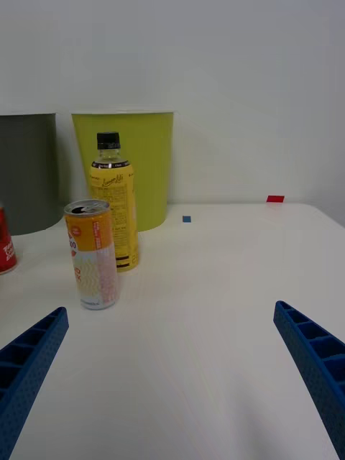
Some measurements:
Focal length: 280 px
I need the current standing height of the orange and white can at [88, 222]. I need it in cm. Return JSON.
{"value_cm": 13.2}
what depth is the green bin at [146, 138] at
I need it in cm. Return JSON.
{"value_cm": 49.4}
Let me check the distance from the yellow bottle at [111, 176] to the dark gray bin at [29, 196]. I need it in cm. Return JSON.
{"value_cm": 25.5}
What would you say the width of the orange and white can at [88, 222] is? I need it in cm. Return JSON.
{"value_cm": 4.9}
